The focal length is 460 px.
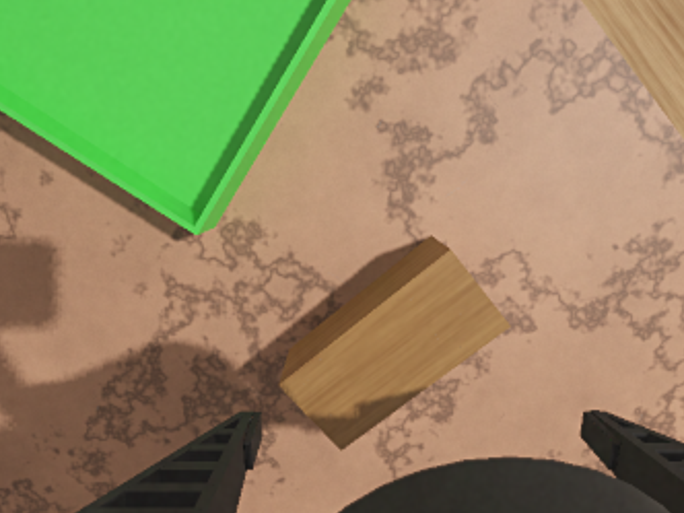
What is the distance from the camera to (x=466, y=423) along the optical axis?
23.0 cm

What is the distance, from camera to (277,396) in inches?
8.98

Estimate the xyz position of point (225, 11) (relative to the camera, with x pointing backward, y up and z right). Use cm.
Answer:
(-19.6, 9.7, -4.7)

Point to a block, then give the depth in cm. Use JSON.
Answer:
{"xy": [390, 343], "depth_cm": 18.1}

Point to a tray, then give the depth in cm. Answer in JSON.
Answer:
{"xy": [110, 21], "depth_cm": 19.7}

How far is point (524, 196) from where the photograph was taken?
0.692 feet

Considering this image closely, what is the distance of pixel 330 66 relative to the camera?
0.663 feet

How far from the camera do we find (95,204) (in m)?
0.21

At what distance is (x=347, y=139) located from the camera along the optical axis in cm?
20.7

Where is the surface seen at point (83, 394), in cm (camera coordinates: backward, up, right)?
(-22.8, -7.1, -13.0)

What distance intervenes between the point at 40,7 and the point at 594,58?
8.96 inches

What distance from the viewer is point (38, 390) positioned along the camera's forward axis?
0.23 metres

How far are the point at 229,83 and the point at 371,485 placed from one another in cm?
20.7

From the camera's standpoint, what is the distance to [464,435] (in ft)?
0.76

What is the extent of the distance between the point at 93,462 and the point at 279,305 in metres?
0.13
